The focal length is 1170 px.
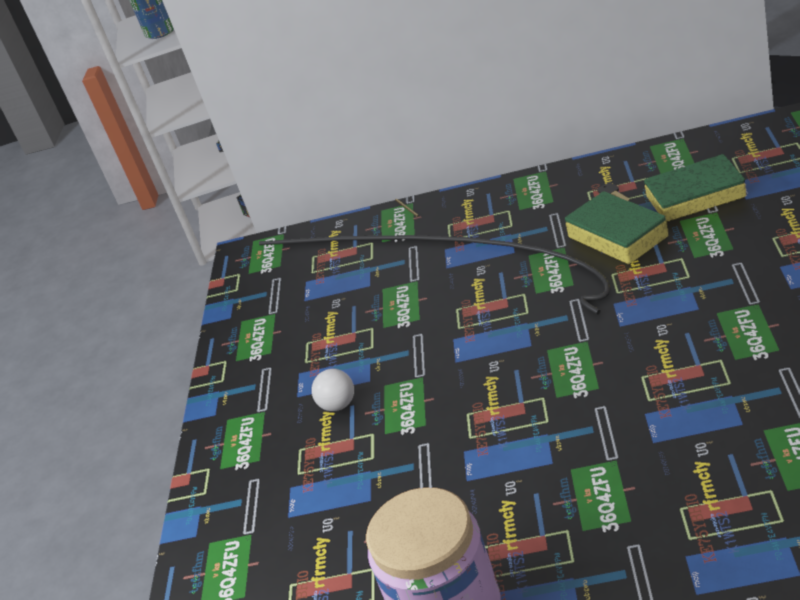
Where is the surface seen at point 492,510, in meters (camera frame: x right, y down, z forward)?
(0.082, 0.186, 1.033)

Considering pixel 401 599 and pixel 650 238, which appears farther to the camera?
pixel 650 238

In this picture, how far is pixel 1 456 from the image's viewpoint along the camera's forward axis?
2400 mm

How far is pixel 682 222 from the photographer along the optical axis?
4.256ft

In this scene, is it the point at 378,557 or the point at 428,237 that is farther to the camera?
the point at 428,237

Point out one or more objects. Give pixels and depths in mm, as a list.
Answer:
- sponge (616, 227): 1274 mm

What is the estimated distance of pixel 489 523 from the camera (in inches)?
40.24

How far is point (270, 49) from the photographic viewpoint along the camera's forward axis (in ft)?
5.313

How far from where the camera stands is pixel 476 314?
1263mm

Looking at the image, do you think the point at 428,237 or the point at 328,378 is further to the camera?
the point at 428,237

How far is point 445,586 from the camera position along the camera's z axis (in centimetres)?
87.3

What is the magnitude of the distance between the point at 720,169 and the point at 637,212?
4.54 inches

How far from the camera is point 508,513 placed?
1.026 m

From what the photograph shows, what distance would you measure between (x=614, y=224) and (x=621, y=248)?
0.037 m

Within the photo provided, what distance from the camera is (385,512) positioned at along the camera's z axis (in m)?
0.914

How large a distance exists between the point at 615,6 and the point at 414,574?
0.986 metres

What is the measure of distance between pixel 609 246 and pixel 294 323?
0.365 metres

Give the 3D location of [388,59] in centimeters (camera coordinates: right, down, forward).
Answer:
(-1.6, -33.6, 163.2)
